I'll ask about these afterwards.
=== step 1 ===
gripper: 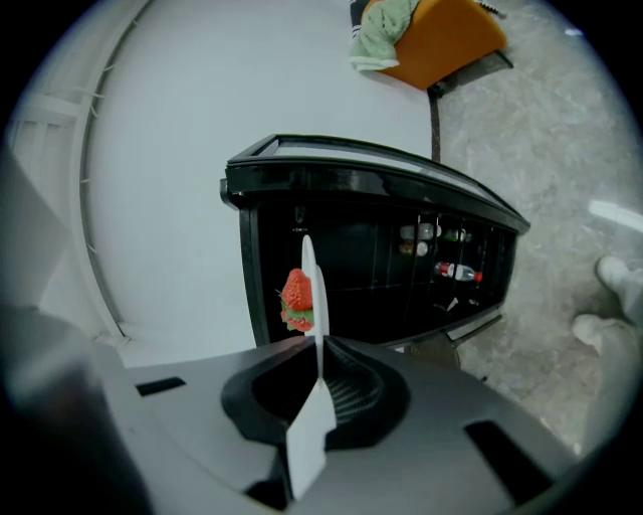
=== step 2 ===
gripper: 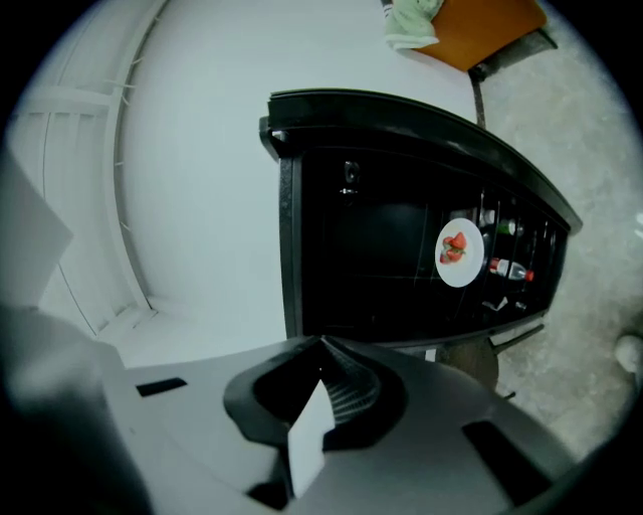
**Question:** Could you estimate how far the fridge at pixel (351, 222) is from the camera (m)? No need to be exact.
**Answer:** Roughly 0.50 metres

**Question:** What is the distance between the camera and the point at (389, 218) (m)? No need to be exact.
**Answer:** Roughly 0.48 metres

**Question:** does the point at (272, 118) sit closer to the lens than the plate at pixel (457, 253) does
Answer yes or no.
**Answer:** Yes

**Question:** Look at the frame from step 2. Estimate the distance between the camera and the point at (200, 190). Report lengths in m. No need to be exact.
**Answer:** Roughly 0.67 metres

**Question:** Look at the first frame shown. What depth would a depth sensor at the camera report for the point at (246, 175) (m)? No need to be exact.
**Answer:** Roughly 0.18 metres

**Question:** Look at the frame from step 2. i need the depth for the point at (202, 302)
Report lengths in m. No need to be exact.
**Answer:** Roughly 0.95 metres

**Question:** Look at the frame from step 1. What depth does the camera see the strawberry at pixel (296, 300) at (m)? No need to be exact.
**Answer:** Roughly 0.12 metres

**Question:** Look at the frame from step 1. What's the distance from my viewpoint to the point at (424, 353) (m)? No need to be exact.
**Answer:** Roughly 0.59 metres

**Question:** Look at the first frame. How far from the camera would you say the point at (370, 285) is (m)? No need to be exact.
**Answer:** Roughly 0.64 metres

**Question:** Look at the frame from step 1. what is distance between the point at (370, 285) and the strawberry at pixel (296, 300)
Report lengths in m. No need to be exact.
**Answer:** Roughly 0.57 metres

